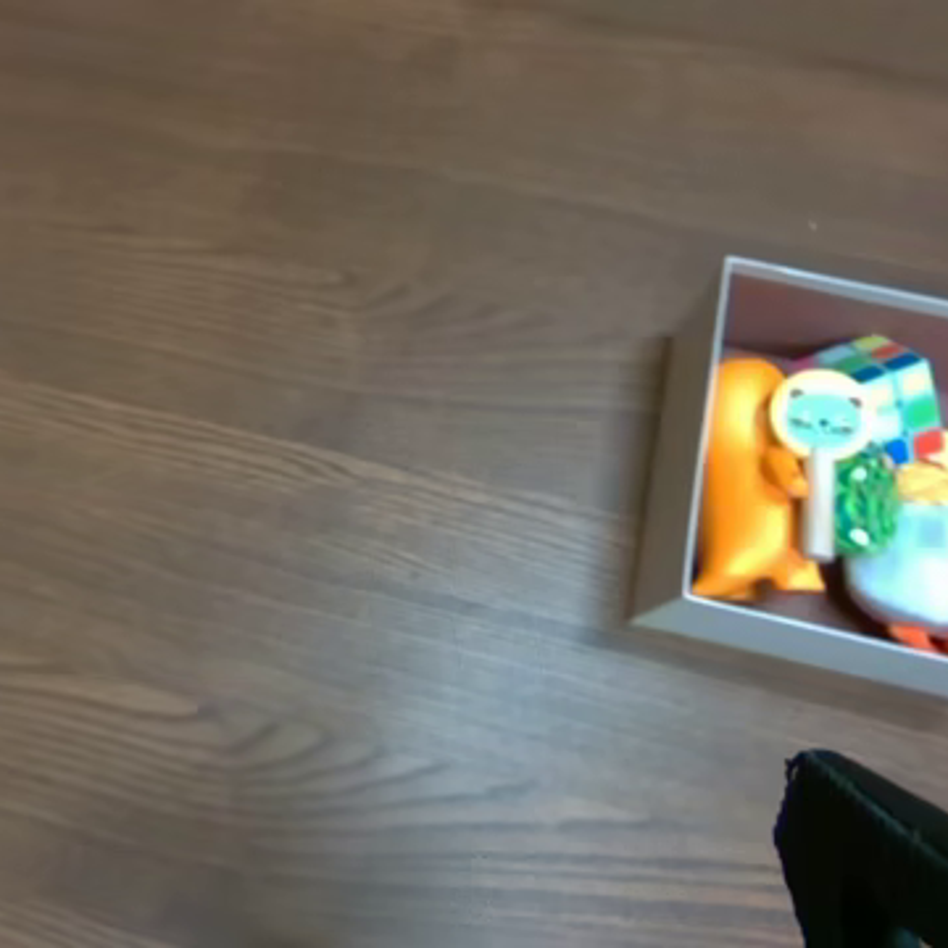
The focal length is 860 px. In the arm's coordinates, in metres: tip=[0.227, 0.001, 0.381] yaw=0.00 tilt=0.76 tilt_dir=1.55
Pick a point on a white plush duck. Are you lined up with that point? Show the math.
White plush duck: at (936, 583)
Going straight down, the gripper lands at: (348, 753)
Offset right in the image ≈ 0.295 m
Offset up in the image ≈ 0.084 m
Image right, in the arm's axes = (cos(yaw), sin(yaw)) = (cos(0.00), sin(0.00)) = (1.000, 0.000)
Image up, in the arm's axes = (-sin(yaw), cos(yaw)) = (0.000, 1.000)
Move = offset right × image right + offset up × image up = 0.295 × (1.000, 0.000) + 0.084 × (0.000, 1.000) = (0.295, 0.084) m
Target = tip + move = (0.227, 0.001) + (0.295, 0.084) = (0.522, 0.085) m
Distance to move = √(0.295² + 0.084²) = 0.307 m
Lined up (within 0.02 m)? 0.307 ≥ 0.02, so no
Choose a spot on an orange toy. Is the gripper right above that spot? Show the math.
Orange toy: at (754, 475)
Going straight down, the gripper lands at: (348, 753)
Offset right in the image ≈ 0.212 m
Offset up in the image ≈ 0.142 m
Image right, in the arm's axes = (cos(yaw), sin(yaw)) = (cos(0.00), sin(0.00)) = (1.000, 0.000)
Image up, in the arm's axes = (-sin(yaw), cos(yaw)) = (0.000, 1.000)
Move = offset right × image right + offset up × image up = 0.212 × (1.000, 0.000) + 0.142 × (0.000, 1.000) = (0.212, 0.142) m
Target = tip + move = (0.227, 0.001) + (0.212, 0.142) = (0.439, 0.143) m
Distance to move = √(0.212² + 0.142²) = 0.255 m
Lined up (within 0.02 m)? 0.255 ≥ 0.02, so no
